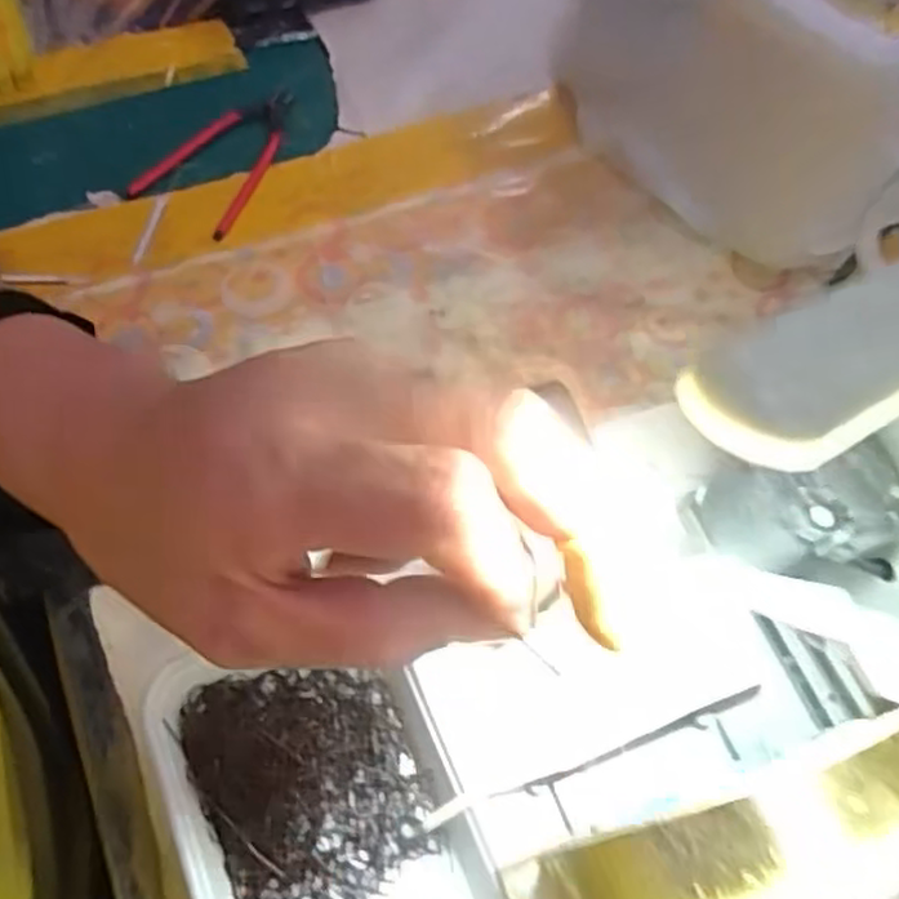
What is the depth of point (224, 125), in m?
0.483
